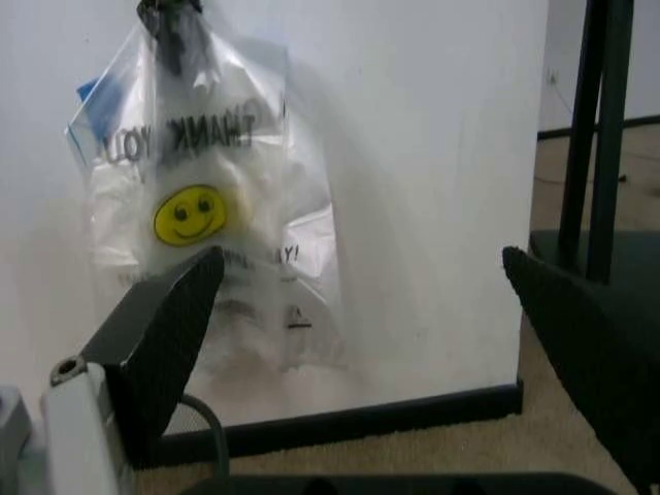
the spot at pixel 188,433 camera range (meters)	0.618
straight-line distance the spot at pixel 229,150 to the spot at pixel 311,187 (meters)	0.121
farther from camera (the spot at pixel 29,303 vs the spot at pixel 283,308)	spot at pixel 29,303
